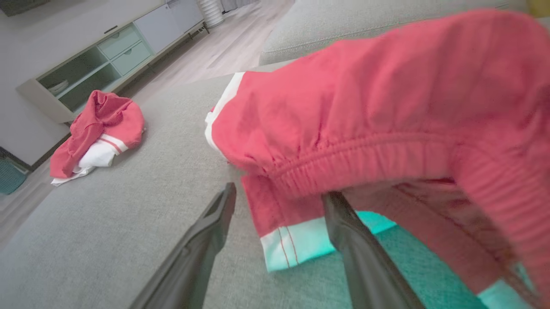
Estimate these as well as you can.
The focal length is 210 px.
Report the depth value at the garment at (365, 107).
Roughly 80 mm
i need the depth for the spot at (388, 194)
Roughly 102 mm
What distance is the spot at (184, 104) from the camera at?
Roughly 360 mm
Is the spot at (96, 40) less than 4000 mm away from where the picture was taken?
Yes
